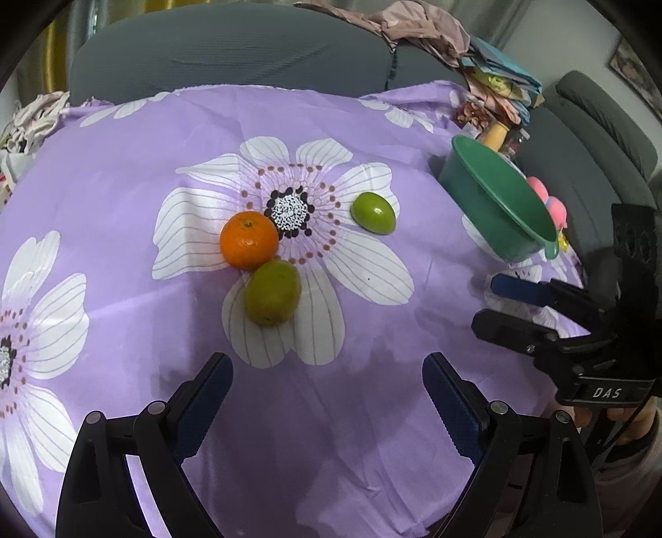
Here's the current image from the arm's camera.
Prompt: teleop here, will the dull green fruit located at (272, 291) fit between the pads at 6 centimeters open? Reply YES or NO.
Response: YES

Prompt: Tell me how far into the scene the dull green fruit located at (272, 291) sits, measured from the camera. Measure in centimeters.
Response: 14.6 centimeters

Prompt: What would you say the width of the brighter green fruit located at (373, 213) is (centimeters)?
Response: 4.5 centimeters

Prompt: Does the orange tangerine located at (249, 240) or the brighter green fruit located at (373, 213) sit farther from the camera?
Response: the brighter green fruit

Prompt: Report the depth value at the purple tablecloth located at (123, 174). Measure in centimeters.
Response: 18.2 centimeters

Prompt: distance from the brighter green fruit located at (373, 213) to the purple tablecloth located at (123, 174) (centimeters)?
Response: 26.0 centimeters

